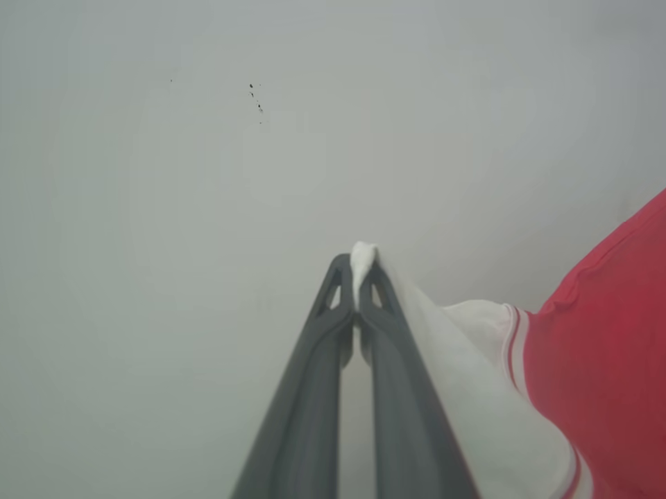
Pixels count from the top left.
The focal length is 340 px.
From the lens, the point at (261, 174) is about 0.419 m away.
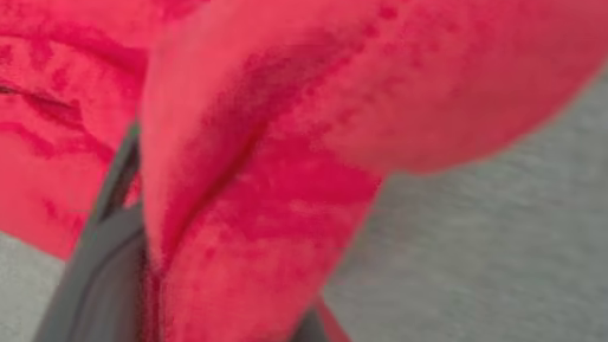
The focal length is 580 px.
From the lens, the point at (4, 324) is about 0.231 m away.
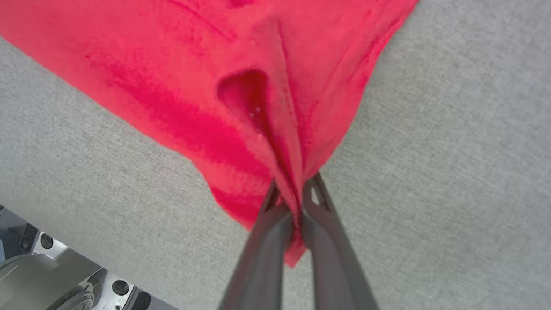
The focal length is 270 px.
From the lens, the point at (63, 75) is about 0.165 m away.
